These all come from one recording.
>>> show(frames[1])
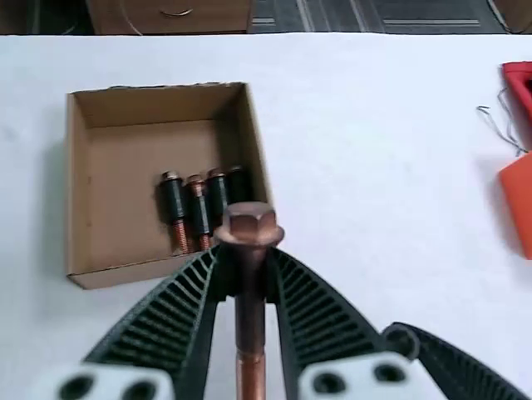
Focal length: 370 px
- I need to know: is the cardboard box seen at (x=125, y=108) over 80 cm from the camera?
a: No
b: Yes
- a
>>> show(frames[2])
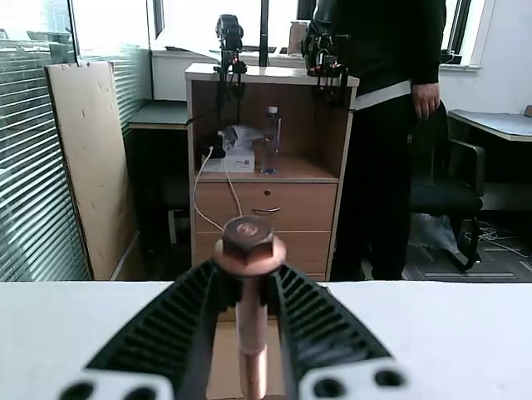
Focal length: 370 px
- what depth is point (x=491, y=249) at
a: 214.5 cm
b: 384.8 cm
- a
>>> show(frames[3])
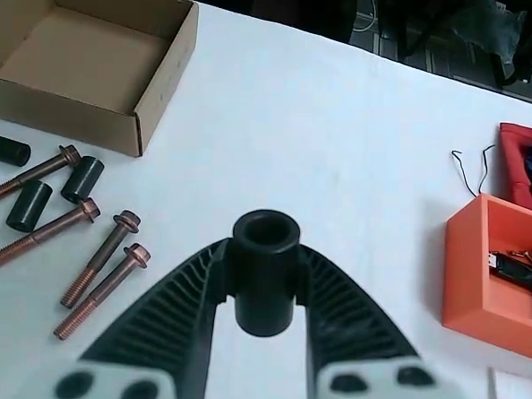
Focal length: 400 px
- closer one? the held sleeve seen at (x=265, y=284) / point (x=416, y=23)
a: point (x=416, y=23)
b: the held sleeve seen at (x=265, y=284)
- b
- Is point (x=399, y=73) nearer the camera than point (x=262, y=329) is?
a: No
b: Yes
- a
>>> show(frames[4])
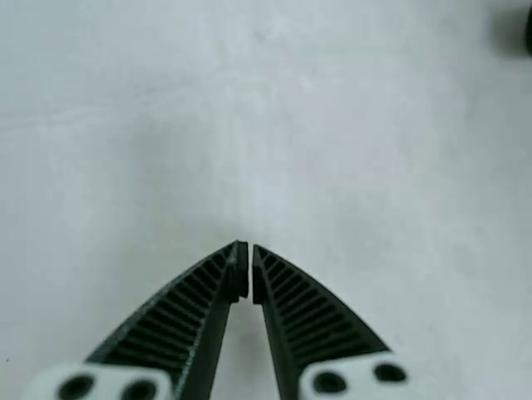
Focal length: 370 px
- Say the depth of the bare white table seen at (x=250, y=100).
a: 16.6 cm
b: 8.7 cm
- a
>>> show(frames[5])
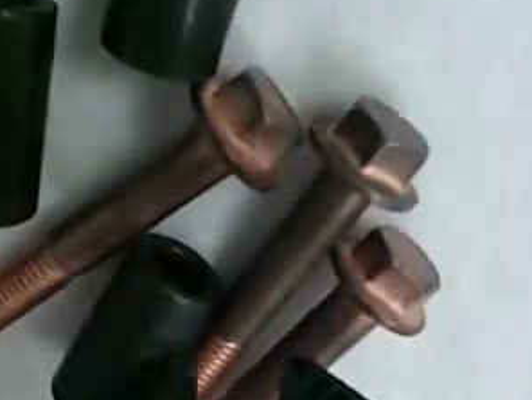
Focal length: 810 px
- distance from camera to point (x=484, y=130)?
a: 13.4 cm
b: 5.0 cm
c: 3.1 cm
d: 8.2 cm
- a
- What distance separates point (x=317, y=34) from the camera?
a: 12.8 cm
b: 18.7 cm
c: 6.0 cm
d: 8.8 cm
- a
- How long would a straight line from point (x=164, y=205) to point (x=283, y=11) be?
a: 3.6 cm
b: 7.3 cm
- a
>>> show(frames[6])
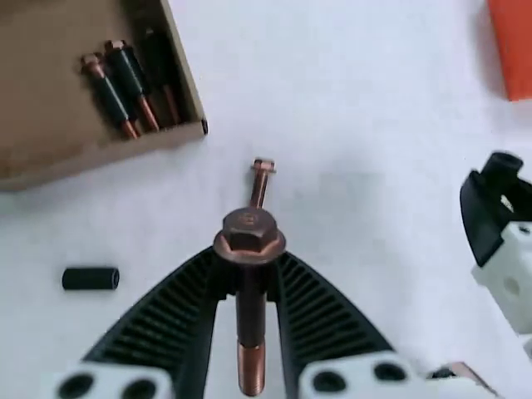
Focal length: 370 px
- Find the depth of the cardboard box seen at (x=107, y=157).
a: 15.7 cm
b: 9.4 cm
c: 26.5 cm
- c
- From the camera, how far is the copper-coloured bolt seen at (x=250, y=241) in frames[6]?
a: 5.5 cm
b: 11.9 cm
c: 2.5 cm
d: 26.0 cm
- b
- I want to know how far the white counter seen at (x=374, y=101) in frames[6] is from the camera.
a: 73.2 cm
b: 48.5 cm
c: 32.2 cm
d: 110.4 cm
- c
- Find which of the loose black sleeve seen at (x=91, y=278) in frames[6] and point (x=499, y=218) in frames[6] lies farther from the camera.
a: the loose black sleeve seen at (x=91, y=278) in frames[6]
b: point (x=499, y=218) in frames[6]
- a
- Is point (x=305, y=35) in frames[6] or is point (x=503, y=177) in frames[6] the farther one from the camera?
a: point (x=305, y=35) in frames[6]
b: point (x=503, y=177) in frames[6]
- a
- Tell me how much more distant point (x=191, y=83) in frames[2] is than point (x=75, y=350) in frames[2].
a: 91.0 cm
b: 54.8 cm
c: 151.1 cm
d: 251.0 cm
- a
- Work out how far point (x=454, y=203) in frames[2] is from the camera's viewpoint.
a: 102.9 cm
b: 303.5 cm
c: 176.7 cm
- c
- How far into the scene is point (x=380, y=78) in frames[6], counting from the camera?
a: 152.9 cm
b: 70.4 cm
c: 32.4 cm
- c
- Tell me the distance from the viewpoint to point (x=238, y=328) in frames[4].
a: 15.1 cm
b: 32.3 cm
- a
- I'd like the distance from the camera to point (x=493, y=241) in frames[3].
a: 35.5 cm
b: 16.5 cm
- a
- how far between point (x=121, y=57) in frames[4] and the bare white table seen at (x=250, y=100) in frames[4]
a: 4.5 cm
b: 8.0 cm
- b
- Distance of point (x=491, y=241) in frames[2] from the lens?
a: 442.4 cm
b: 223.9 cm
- b
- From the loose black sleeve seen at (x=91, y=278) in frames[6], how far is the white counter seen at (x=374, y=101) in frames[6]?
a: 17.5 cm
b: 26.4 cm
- b
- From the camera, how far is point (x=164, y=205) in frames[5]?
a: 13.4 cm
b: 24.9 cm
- a
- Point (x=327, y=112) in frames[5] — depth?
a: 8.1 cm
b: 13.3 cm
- b
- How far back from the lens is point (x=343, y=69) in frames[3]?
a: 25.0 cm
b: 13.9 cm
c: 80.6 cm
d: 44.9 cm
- d
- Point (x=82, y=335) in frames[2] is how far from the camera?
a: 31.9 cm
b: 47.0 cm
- b
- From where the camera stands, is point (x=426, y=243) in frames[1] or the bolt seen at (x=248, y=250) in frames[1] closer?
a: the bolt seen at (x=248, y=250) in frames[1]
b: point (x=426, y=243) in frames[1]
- a
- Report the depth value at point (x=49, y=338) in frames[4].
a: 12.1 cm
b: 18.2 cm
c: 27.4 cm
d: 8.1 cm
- b
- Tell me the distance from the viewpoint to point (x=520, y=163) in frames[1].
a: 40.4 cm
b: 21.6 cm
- a
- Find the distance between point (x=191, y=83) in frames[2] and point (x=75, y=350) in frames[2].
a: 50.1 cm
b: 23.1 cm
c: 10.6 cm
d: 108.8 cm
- d
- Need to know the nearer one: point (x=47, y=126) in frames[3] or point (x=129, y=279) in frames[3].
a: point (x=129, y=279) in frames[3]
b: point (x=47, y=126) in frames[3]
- a
